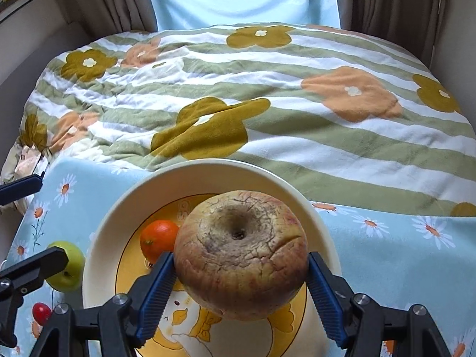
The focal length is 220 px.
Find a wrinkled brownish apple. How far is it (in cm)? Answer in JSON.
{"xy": [240, 255], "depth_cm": 9.0}
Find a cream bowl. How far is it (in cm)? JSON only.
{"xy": [104, 241], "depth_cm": 16.5}
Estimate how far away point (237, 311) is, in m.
0.087
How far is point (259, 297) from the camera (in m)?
0.084
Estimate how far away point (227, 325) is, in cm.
14.2
